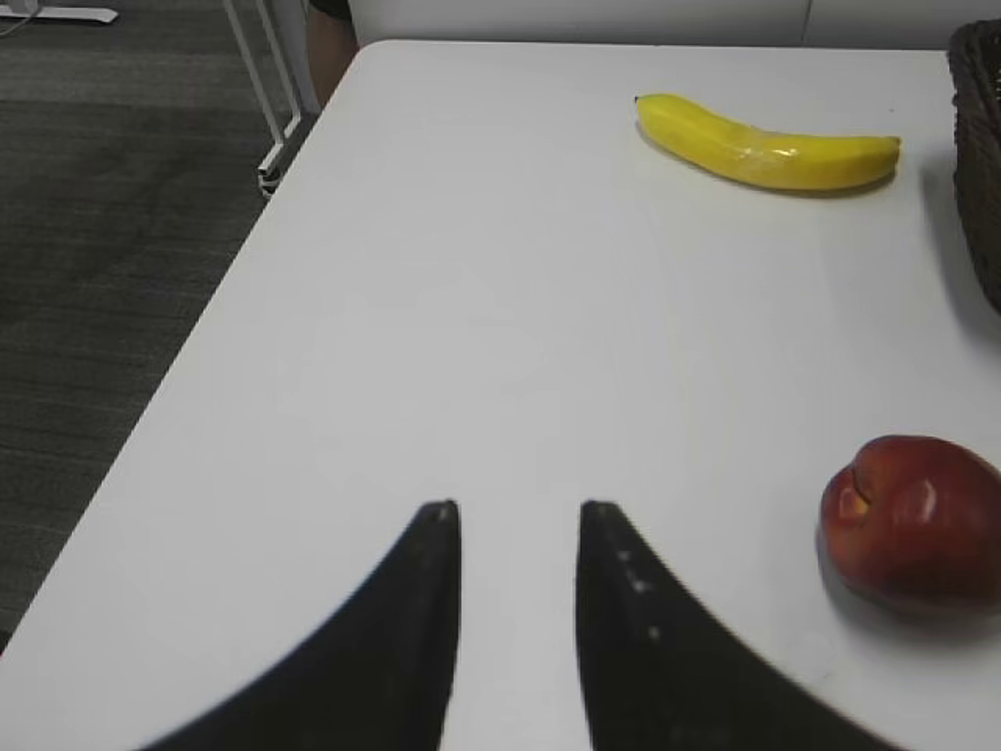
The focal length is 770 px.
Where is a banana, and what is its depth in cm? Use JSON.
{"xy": [768, 144], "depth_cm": 46.7}
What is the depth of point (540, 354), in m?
0.415
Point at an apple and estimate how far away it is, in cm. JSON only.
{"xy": [914, 518], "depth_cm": 27.7}
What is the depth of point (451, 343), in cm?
42.7
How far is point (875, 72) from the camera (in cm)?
55.3
